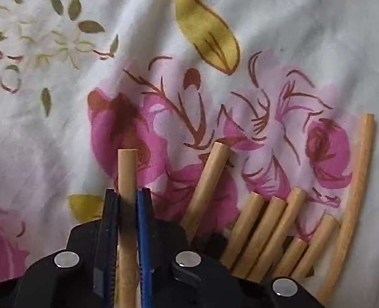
**i need the depth for point (29,218)
Report lengths in cm. Round it. Don't use digits.**
Fourteen centimetres

**how far away is point (177,126) from the camera in this shot
Report lengths in cm. Round it. Don't use digits.**
Fourteen centimetres

**Would you say point (247,180) sits under 40 centimetres away from the camera?**
Yes

**How far does the camera sit from point (300,133)? Report lengths in cm. Round it. Don't use digits.**
Fifteen centimetres

**Please tell me whether point (350,196) or point (46,292) is farther from the camera.**
Point (350,196)

**So how far away from us is point (24,131) in this picture? Report lengths in cm. Round it. Don't use digits.**
Fourteen centimetres

**How distant is point (29,218) from point (24,131)? Report lengths in cm. Round it. Don't use digits.**
Four centimetres

**Between point (177,126) and point (350,196), how far is it? Report lengths in cm. Round it. Don't use digits.**
Ten centimetres

